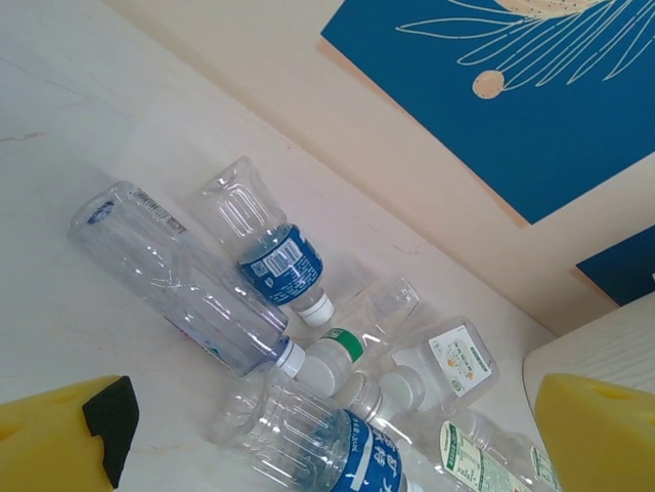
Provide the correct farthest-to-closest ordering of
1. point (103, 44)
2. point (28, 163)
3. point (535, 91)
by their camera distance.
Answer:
point (535, 91), point (103, 44), point (28, 163)

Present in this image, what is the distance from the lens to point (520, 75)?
18.35 inches

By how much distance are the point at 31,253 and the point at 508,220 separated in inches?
23.11

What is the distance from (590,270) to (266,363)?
61.4cm

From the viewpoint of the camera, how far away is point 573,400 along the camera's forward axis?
3.15 inches

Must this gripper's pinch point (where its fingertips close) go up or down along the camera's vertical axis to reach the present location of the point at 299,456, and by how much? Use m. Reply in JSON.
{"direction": "down", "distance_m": 0.094}

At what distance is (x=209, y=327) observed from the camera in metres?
0.276

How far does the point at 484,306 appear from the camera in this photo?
2.128ft

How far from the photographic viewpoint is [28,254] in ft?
0.835

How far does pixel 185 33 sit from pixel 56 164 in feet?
0.820

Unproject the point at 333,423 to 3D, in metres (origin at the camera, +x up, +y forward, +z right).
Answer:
(-0.117, 0.264, 0.003)

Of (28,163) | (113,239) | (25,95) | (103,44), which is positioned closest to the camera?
(113,239)

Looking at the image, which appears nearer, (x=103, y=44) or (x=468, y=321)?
(x=103, y=44)

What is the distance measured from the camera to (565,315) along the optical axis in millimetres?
747

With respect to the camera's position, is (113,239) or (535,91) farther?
(535,91)

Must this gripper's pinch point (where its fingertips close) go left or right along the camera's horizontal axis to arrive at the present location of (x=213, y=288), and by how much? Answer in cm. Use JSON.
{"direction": "left", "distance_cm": 8.0}

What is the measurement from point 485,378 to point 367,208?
0.876ft

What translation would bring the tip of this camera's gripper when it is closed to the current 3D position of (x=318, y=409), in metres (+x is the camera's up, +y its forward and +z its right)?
(-0.073, 0.170, -0.008)

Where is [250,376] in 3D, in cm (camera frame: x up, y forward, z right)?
(-9.1, 28.0, -5.4)

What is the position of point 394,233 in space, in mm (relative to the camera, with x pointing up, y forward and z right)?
(18, 586, 96)

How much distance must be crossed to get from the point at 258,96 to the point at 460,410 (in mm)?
427

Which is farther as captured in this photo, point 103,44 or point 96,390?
point 103,44

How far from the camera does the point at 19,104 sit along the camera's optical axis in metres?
0.308

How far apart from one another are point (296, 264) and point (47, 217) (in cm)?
18.0

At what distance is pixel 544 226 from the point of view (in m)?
0.611

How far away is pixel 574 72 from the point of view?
458 millimetres

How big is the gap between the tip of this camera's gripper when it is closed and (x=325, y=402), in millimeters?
198
